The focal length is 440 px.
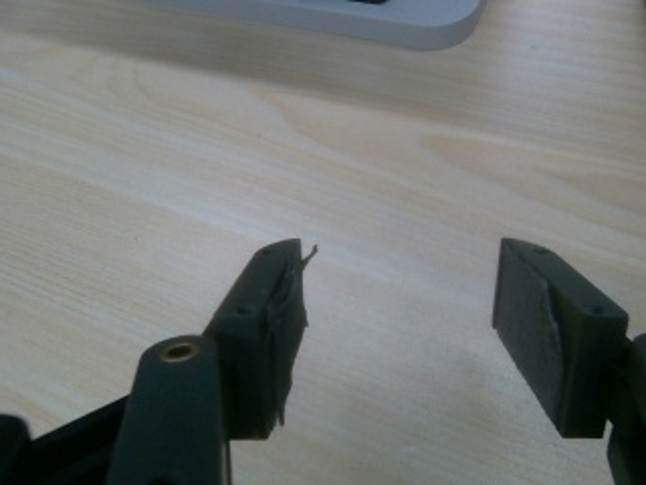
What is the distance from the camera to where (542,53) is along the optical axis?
0.603 feet

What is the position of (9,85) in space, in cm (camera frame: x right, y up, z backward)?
(-16.2, 8.1, -24.1)

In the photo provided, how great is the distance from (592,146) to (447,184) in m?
0.06

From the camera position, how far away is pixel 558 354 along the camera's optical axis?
0.233 ft

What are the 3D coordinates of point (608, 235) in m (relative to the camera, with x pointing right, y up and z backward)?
(0.098, 0.002, -0.142)

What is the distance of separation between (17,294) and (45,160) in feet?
0.21

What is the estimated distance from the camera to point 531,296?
0.08 meters

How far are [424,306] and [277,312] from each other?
0.260ft

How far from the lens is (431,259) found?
15.1 centimetres

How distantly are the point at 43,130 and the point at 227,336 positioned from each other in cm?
20.3

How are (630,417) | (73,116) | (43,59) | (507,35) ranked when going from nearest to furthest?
(630,417) < (507,35) < (73,116) < (43,59)

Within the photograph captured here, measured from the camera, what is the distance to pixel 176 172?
0.19 meters

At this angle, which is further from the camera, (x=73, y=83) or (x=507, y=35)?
(x=73, y=83)

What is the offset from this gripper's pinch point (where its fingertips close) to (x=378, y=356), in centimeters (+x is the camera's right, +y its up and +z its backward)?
(0.0, -3.0, -2.9)

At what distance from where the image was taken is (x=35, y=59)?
0.812 feet

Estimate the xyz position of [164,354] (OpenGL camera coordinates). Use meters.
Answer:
(-0.023, -0.017, -0.068)

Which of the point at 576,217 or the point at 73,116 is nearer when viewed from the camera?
the point at 576,217

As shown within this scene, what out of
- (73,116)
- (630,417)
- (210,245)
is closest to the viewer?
(630,417)

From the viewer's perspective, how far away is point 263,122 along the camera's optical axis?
0.20 meters

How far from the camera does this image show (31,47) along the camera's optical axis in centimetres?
25.3

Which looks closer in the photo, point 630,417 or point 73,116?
point 630,417

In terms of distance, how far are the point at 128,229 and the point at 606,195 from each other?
7.21 inches

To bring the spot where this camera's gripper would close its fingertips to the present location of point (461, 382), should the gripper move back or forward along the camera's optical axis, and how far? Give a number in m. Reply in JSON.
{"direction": "forward", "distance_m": 0.020}

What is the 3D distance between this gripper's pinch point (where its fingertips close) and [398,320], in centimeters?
3.9

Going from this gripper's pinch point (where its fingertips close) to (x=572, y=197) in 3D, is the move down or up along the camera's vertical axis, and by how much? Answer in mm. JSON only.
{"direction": "up", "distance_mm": 23}

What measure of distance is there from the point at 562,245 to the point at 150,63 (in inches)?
8.28

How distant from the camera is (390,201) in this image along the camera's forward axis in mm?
165
